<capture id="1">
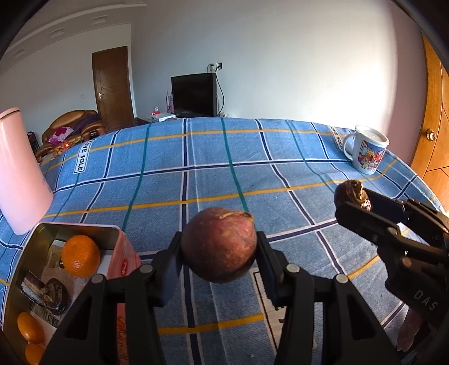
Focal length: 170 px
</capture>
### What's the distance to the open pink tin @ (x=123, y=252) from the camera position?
121 mm.

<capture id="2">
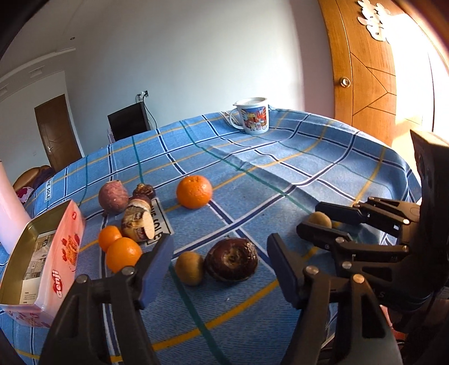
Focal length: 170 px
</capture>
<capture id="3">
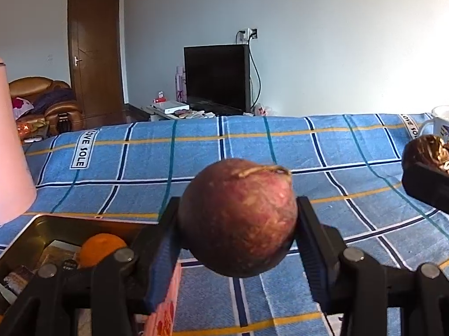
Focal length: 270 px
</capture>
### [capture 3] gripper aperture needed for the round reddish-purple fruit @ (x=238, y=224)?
Looks like 44 mm.

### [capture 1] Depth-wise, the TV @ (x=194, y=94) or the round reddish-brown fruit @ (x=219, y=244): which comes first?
The round reddish-brown fruit sits closer.

